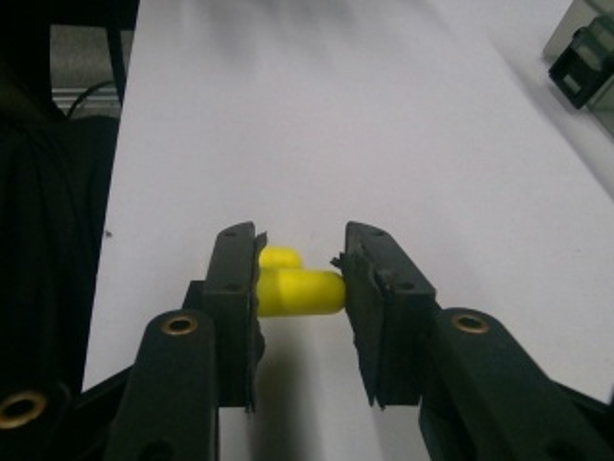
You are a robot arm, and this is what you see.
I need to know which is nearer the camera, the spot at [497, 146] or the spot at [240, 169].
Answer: spot at [240, 169]
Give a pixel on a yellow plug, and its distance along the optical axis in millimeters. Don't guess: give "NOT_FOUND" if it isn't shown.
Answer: [298, 292], 90mm
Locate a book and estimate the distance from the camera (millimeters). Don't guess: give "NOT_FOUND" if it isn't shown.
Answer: NOT_FOUND
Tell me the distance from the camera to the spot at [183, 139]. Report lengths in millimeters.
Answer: 167
